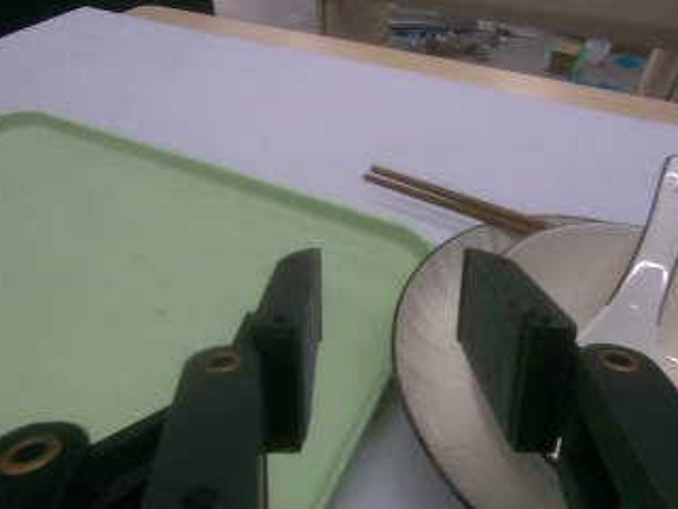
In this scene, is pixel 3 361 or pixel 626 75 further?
pixel 626 75

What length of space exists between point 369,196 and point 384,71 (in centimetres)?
19.8

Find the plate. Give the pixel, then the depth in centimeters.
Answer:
[431,382], 18.9 centimeters

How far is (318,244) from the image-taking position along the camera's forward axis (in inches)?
10.97

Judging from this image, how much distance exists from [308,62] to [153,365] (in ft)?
1.163

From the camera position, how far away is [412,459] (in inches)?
7.72

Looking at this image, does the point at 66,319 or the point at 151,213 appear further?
the point at 151,213

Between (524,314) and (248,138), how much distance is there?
328 millimetres

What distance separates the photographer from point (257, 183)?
0.308 m

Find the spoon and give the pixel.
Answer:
[657, 255]

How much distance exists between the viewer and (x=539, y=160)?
0.340 meters

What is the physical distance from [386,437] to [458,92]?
1.073ft

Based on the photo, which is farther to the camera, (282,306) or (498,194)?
(498,194)

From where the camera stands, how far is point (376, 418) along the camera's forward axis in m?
0.209

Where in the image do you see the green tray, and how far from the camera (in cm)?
[60,276], 26.4 cm

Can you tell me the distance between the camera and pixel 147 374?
220 millimetres

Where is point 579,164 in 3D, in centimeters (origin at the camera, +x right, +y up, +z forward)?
(17.8, 6.7, 33.6)

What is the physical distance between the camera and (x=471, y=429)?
0.176m

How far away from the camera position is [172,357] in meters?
0.227

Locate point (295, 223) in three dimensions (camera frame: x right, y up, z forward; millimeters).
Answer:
(-27, 19, 292)
